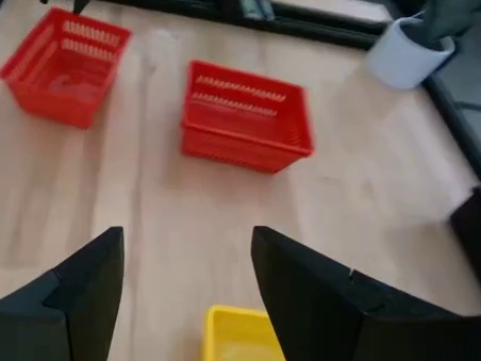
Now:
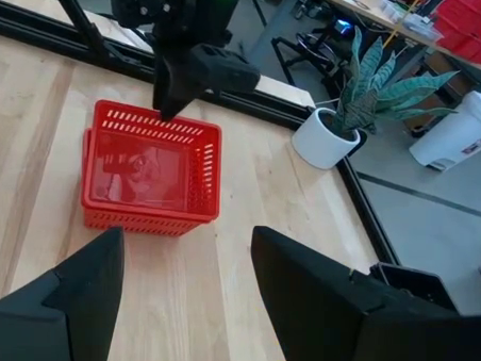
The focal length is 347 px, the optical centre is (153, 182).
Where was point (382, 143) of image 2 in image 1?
[471, 61]
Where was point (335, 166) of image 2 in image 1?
[422, 85]
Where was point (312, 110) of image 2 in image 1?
[388, 23]
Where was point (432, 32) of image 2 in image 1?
out of view
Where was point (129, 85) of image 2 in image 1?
[180, 25]
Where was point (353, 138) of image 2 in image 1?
[443, 48]
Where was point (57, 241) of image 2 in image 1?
[131, 184]
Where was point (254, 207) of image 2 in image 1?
[328, 137]
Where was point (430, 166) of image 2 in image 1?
out of view
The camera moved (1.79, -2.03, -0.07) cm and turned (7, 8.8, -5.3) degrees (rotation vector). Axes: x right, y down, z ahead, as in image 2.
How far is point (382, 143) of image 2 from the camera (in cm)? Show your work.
In image 1: (471, 61)
Lens distortion: small
Corrected for the turn = (471, 61) rotated by (-7, -8.8, 5.3) degrees = (384, 141)
Parallax in x = 384 - 382 = 2 px, too small to triangulate
Estimated depth ≈ 273.3 cm
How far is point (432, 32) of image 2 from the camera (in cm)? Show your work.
In image 1: out of view, so can't triangulate
Estimated depth ≈ 220.1 cm
